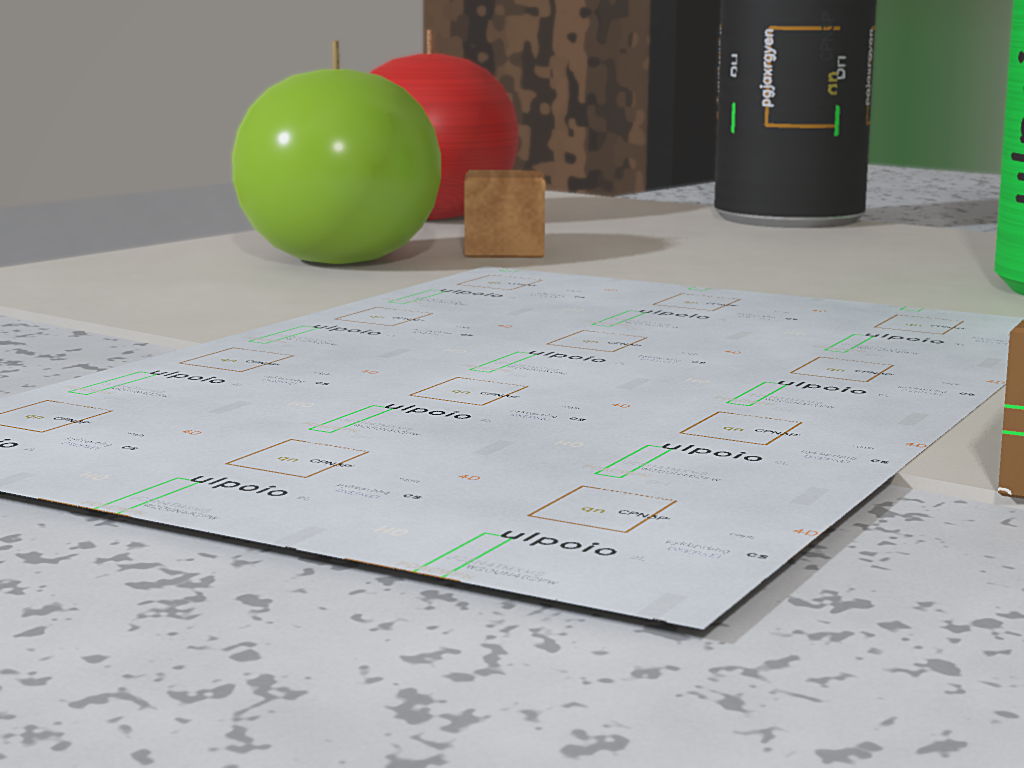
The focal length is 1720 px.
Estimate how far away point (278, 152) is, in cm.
59.5
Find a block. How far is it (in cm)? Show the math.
Position in the image: (504, 214)
Endpoints: (504, 170), (504, 257)
Apparent size = 257 - 170 = 87 px
Physical size ~ 3.3 cm
Depth = focal length * physical size / apparent size = 1720 * 3.3 / 87 = 65.2 cm
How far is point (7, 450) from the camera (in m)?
0.376
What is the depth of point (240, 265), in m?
0.626
